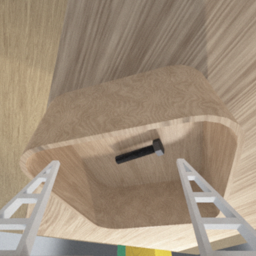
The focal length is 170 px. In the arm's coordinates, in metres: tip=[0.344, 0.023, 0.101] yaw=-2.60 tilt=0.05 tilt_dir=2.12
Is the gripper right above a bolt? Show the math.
Bolt: at (142, 152)
Spot straight below the gripper: (119, 107)
Error right in the picture ≈ 0.026 m
Error up in the picture ≈ -0.063 m
Picture right, in the arm's axes = (cos(yaw), sin(yaw)) = (cos(-2.60), sin(-2.60)) = (-0.857, -0.516)
Picture up, in the arm's axes = (-sin(yaw), cos(yaw)) = (0.516, -0.857)
Move = error right × picture right + error up × picture up = 0.026 × (-0.857, -0.516) + (-0.063) × (0.516, -0.857) = (-0.055, 0.041) m
Target = tip + move = (0.344, 0.023) + (-0.055, 0.041) = (0.289, 0.064) m
Distance to move = √((-0.055)² + 0.041²) = 0.069 m
Lined up (within 0.02 m)? 0.069 ≥ 0.02, so no
